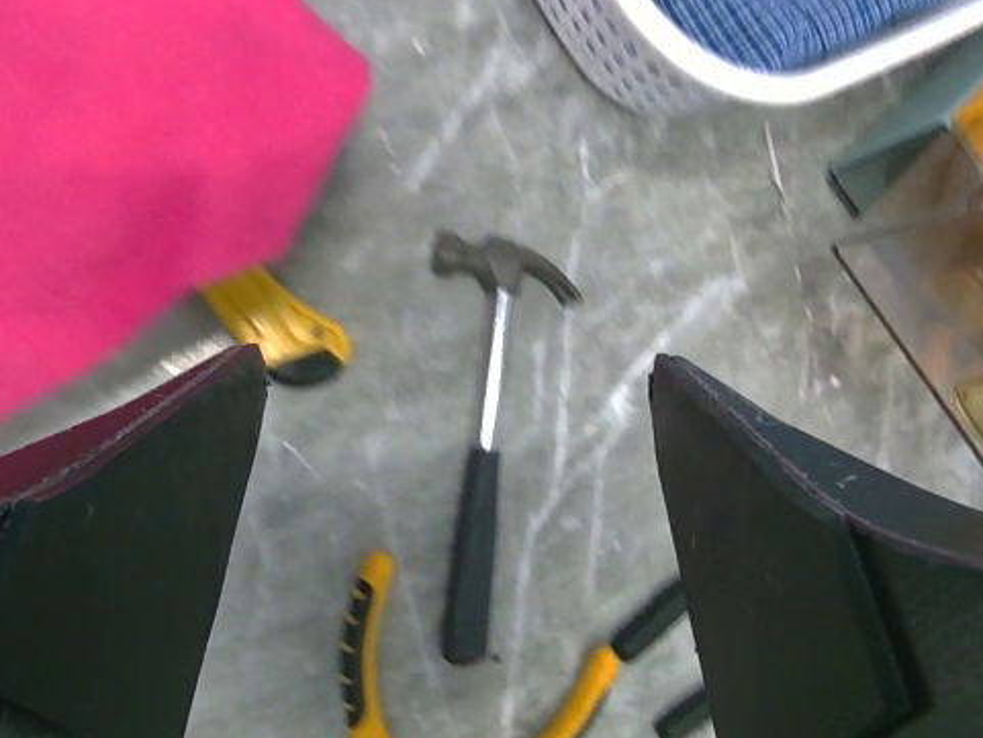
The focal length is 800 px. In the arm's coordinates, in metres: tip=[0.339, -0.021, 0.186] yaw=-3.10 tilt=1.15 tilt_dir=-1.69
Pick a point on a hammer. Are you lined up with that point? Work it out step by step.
Hammer: pixel (497, 260)
Where the gripper would land, going straight down: (322, 422)
Offset right in the picture ≈ 0.066 m
Offset up in the picture ≈ 0.067 m
Picture right, in the arm's axes = (cos(yaw), sin(yaw)) = (cos(-3.10), sin(-3.10)) = (-0.999, -0.042)
Picture up, in the arm's axes = (-sin(yaw), cos(yaw)) = (0.042, -0.999)
Move = offset right · picture right + offset up · picture up = 0.066 · (-0.999, -0.042) + 0.067 · (0.042, -0.999) = (-0.063, -0.070) m
New position = tip + move = (0.339, -0.021) + (-0.063, -0.070) = (0.276, -0.091) m
Length of the move = √((-0.063)² + (-0.070)²) = 0.094 m
Lined up (within 0.02 m)? 0.094 ≥ 0.02, so no
